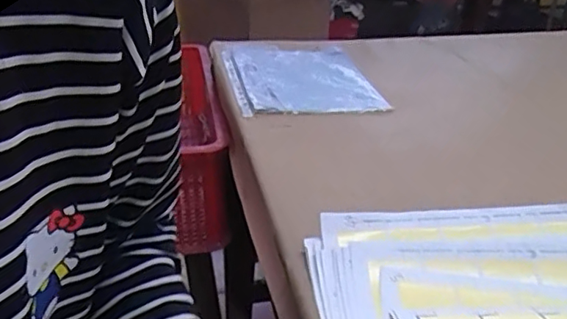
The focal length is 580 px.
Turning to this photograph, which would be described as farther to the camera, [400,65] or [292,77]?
[400,65]

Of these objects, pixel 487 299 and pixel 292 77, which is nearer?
pixel 487 299

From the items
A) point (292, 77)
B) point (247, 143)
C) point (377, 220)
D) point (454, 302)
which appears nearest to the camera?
point (454, 302)

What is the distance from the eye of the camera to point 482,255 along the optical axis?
0.497m

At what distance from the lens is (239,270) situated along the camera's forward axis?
134.5cm

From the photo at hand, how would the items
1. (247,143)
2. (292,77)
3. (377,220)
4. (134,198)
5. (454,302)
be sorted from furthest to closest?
(292,77), (247,143), (377,220), (454,302), (134,198)

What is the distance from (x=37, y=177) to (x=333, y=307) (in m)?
0.267

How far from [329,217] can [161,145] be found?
19.3 centimetres

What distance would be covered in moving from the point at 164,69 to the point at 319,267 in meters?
0.234

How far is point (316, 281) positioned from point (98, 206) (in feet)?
0.728

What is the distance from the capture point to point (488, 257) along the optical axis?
494 millimetres

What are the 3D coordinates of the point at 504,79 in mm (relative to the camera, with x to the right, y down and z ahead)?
(372, -135, 969)

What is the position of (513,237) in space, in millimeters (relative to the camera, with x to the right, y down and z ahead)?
(207, 70, 518)

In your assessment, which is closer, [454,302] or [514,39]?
[454,302]

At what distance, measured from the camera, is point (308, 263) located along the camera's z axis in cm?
50.5

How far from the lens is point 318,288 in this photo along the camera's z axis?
18.75 inches

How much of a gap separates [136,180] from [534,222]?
36.3 cm

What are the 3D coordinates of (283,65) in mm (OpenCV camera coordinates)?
(-1, -165, 1011)

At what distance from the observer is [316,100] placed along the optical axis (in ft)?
2.841

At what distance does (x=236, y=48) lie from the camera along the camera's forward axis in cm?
106.1

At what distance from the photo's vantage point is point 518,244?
50.9 cm

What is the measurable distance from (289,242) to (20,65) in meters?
0.332

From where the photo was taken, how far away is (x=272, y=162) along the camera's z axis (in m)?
0.668
